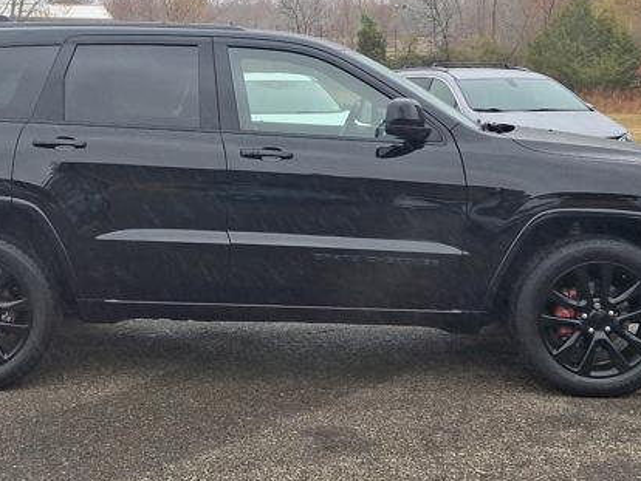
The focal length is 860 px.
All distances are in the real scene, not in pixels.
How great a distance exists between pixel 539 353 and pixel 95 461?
7.03 ft

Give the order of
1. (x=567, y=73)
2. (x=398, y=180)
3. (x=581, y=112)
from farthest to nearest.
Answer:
(x=567, y=73)
(x=581, y=112)
(x=398, y=180)

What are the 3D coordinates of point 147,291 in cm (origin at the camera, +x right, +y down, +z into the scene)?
(-84, 25, 415)

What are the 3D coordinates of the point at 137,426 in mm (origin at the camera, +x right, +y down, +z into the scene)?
(-815, 824, 3814)

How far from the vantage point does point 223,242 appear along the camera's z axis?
408cm

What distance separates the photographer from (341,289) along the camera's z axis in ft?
13.6

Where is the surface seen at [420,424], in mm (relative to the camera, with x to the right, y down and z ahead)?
(442, 819, 3921)

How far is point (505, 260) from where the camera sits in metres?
4.16

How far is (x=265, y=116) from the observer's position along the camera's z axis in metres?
4.19

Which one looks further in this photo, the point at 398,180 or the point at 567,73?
the point at 567,73

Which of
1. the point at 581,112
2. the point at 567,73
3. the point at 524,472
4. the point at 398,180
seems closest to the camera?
the point at 524,472

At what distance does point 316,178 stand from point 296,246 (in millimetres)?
338

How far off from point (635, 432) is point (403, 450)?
3.51 feet

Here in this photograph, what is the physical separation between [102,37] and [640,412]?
10.4 ft

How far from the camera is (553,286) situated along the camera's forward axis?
422 centimetres

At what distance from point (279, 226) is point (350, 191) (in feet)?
1.24

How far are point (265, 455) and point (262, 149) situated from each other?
4.65 feet

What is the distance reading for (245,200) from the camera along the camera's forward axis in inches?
160

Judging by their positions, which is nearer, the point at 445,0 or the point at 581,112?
the point at 581,112

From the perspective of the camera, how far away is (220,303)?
13.8ft

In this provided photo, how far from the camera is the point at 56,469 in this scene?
338 centimetres

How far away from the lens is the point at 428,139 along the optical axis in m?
4.17
